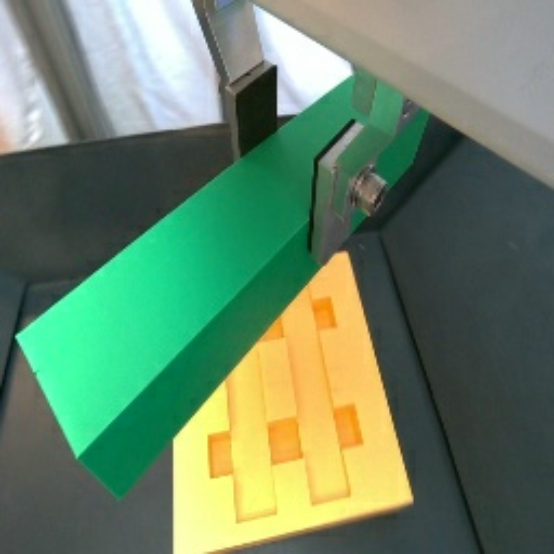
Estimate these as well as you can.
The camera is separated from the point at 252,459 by 13.7 in.
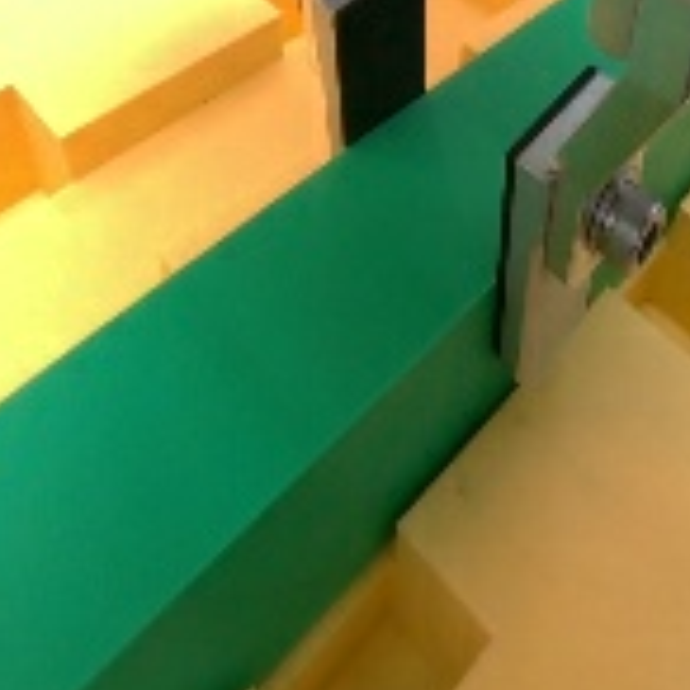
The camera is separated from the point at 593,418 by 5.7 in.
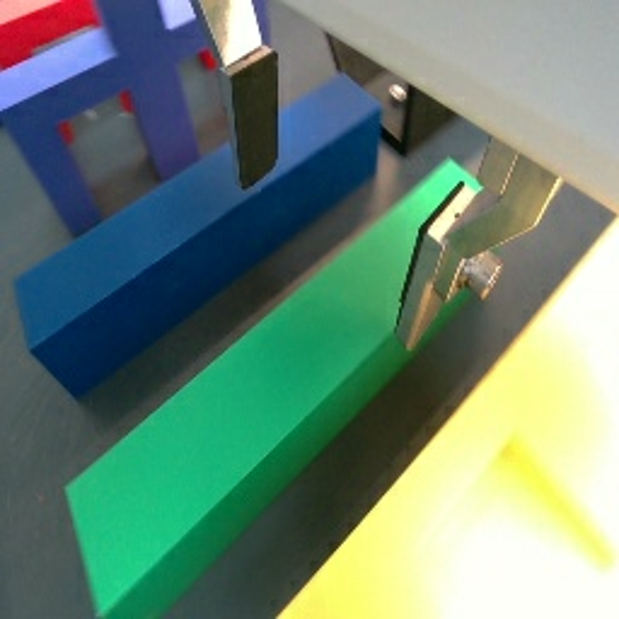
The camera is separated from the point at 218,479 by 5.1 in.
